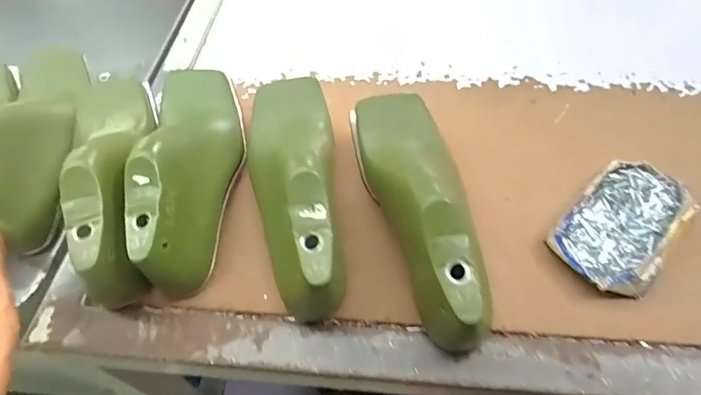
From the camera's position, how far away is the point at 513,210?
0.427m

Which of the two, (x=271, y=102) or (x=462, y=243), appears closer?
(x=462, y=243)

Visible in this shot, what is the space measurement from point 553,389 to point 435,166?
194 mm

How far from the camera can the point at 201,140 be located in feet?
1.400

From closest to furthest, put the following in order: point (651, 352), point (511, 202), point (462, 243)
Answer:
point (462, 243), point (651, 352), point (511, 202)

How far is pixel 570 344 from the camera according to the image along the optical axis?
1.158 ft

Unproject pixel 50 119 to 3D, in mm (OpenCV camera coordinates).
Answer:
(-289, -75, 453)

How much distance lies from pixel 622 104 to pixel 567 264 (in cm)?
23.5

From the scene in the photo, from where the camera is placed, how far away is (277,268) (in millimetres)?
374

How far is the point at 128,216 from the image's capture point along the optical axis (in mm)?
353

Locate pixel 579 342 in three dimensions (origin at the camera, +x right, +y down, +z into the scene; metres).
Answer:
(0.172, 0.109, 0.353)

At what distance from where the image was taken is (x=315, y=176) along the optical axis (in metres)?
0.337

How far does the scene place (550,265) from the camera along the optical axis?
0.389 metres

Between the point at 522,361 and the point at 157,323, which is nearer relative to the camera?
the point at 522,361

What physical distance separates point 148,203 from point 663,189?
1.397ft

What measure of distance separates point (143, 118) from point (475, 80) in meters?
0.355

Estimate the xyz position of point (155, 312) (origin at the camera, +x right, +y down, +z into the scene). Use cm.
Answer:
(-16.6, 9.8, 39.9)

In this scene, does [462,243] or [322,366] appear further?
[322,366]

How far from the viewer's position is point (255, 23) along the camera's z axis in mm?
630

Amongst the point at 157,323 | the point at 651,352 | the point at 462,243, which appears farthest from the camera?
the point at 157,323

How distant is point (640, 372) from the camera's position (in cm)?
33.5

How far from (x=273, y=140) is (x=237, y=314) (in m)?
0.161

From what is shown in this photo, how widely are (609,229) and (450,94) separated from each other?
22.1 centimetres
